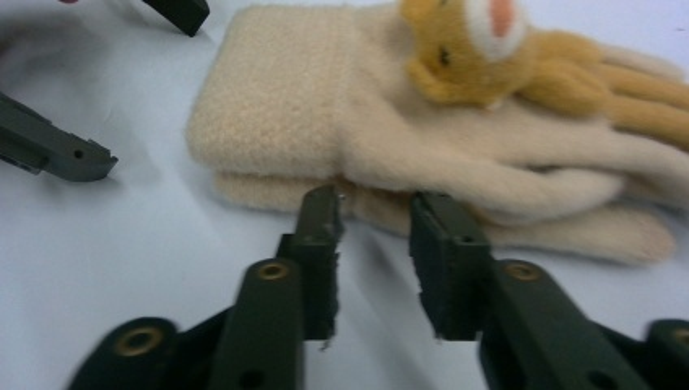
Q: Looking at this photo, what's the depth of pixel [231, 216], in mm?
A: 136
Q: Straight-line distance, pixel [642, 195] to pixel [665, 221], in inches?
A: 0.8
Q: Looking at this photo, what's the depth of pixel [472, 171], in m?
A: 0.105
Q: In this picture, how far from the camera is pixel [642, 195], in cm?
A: 12.0
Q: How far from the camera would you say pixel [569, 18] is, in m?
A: 0.193
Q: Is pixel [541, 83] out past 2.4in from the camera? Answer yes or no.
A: yes
